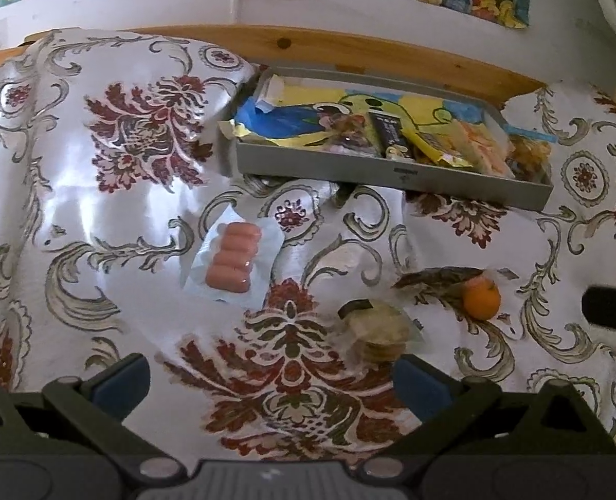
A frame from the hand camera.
How far away from the viewer does the patterned cloth at (62, 227) sit?
Options: 25 centimetres | 11 centimetres | 54 centimetres

25 centimetres

Determine the distance from point (41, 122) to the patterned cloth at (62, 227).
Options: 27 centimetres | 13 centimetres

13 centimetres

Distance from camera to point (41, 122): does it exceed 17 centimetres?
Options: Yes | No

Yes

